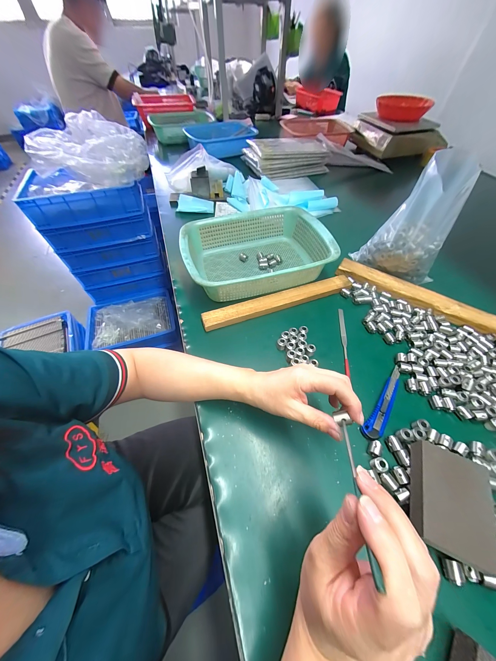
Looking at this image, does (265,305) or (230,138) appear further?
(230,138)

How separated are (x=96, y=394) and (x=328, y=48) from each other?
2.114 metres

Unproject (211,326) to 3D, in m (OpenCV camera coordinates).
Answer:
(-0.065, -0.007, 0.404)

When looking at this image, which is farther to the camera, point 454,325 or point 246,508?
point 454,325

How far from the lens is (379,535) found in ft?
0.384

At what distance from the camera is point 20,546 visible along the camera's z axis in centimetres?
13.4

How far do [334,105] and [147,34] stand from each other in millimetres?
1317

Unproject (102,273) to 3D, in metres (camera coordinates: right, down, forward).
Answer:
(-0.657, -0.257, 1.026)

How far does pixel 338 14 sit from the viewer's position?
1134 millimetres

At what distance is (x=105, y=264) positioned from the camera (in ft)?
3.265

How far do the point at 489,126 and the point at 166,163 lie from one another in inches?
71.50

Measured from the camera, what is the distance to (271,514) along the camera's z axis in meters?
0.262

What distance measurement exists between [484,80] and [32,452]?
2135 millimetres

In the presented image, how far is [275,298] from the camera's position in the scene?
1.446ft

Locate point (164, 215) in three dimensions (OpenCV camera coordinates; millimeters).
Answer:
(-242, -331, 652)

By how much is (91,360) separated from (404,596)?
32.9 centimetres

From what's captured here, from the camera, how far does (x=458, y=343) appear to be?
38.5 centimetres

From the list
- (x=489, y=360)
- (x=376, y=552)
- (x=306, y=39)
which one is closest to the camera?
(x=376, y=552)

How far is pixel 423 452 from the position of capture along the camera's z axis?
26.5 cm

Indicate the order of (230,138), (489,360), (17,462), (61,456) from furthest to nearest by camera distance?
(230,138), (489,360), (61,456), (17,462)

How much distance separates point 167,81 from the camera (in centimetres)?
159.3

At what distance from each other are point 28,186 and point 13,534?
43.66 inches

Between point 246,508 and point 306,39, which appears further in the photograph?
point 306,39
